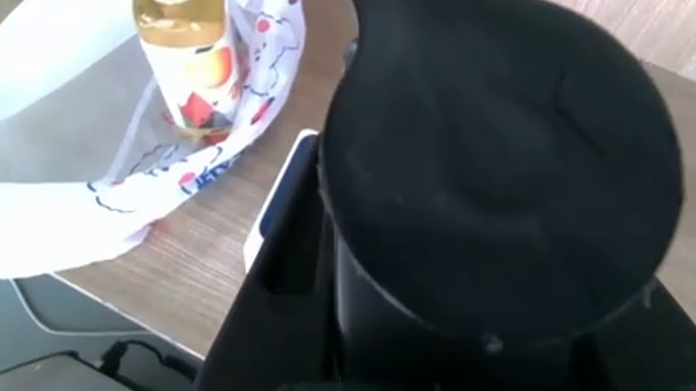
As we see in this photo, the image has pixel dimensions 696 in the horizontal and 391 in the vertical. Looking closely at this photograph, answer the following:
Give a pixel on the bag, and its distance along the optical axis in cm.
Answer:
(63, 155), 43.4 cm

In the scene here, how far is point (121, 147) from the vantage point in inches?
17.64

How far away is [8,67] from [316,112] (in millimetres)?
243

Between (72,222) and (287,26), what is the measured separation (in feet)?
0.745

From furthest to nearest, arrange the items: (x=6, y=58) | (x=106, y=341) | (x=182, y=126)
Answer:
(x=106, y=341) → (x=182, y=126) → (x=6, y=58)

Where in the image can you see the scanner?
(283,199)

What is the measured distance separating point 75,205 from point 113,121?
0.144 metres

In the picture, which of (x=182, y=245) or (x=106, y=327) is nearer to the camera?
(x=182, y=245)

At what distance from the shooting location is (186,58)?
1.178ft

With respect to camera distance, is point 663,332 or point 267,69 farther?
point 267,69

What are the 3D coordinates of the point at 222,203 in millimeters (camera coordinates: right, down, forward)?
(-106, 6, 430)

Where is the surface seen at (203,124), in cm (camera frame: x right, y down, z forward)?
(-12.6, -6.3, 44.1)

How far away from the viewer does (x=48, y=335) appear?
1071mm

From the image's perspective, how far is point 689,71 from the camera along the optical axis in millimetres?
519

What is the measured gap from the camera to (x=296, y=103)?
1.579ft

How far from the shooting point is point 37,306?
1.091 m

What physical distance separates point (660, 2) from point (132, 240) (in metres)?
0.545

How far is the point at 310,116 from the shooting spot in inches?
18.83

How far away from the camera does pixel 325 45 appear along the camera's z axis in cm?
52.1
